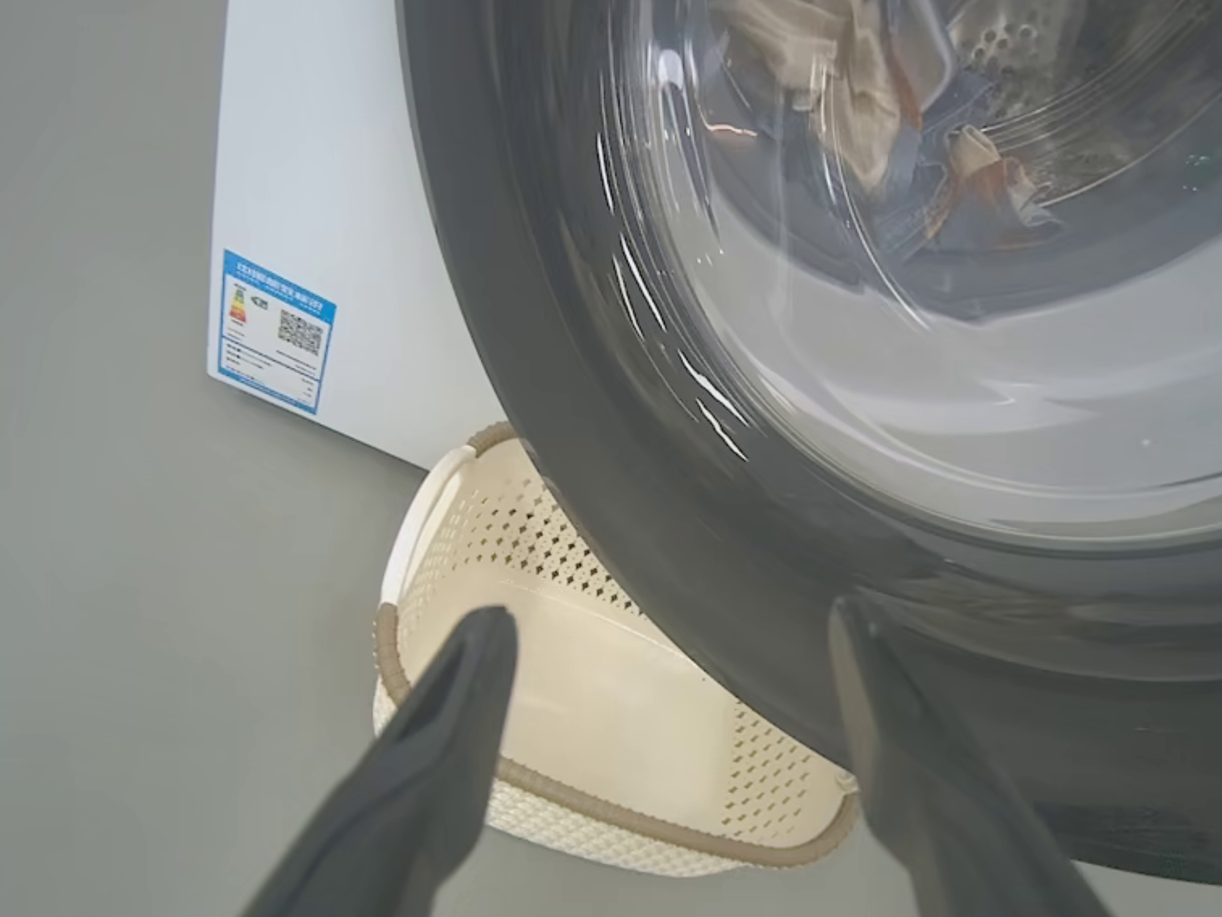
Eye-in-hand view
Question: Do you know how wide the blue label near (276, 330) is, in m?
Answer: Maybe 0.072 m.

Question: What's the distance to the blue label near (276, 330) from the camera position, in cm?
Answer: The depth is 47.8 cm.

